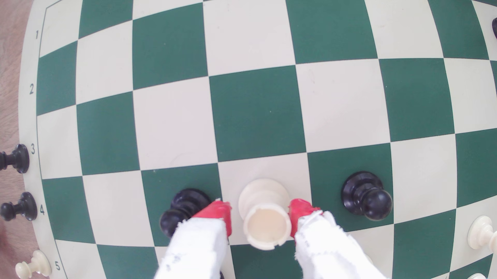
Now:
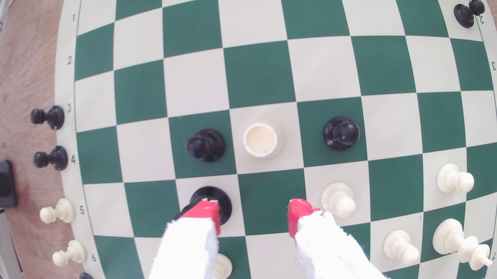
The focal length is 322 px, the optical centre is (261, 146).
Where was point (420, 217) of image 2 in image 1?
[446, 277]
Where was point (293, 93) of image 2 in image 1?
[303, 140]
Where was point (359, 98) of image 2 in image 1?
[388, 144]
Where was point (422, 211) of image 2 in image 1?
[448, 271]
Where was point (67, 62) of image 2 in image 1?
[30, 91]
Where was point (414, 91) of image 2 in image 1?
[452, 131]
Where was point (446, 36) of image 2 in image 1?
[487, 58]
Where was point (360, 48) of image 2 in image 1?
[389, 76]
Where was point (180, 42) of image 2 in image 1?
[154, 68]
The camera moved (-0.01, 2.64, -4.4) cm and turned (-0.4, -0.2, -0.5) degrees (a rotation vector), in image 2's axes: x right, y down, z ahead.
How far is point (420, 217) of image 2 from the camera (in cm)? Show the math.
In image 1: (446, 277)
Lens distortion: too large to triangulate
Depth by eye ~ 17.3 cm
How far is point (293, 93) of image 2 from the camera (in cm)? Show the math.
In image 1: (303, 140)
Lens distortion: small
Corrected for the turn = (303, 140) rotated by (0.4, 0.2, 0.5) degrees = (304, 138)
Shift in y = 138 - 93 = 45 px
Pixels from centre = 138 - 146 = -8 px
Depth = (focal length * move down - pixels from centre * move ahead) / shift = (322 * 2.64 - (-8) * (-4.4)) / 45 = (850.08 - 35.2) / 45 = 814.88 / 45 = 18.1 cm
